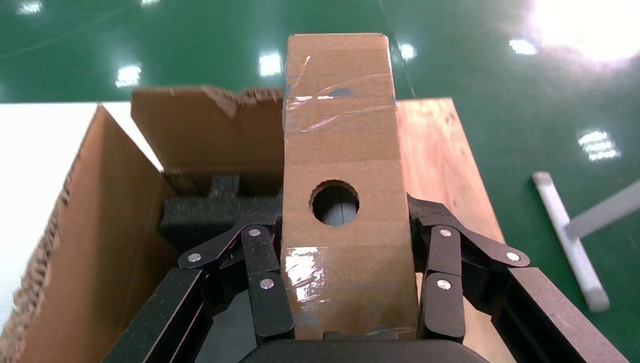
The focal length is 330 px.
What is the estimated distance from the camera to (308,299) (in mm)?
120

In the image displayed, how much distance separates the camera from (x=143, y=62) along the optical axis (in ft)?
4.98

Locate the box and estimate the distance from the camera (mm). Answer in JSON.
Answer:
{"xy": [340, 144], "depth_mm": 138}

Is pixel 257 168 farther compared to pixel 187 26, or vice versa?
pixel 187 26

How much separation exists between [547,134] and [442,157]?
2.030 ft

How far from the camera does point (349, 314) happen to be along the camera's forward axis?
11.8cm

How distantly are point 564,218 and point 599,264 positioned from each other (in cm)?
21.0

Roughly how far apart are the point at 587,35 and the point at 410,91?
1.13 meters

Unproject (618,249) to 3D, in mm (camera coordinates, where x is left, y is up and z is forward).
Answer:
(-1195, -258, 1315)

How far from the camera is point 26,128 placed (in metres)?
0.53

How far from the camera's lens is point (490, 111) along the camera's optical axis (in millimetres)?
1555

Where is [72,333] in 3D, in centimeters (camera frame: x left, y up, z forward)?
(22.8, -13.6, 29.8)

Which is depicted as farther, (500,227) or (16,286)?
(500,227)

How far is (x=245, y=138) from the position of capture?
42.9 centimetres

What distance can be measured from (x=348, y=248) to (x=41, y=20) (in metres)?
2.19

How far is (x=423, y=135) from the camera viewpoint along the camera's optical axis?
53.45 inches

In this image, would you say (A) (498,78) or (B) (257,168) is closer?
(B) (257,168)

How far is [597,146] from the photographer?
151.5cm
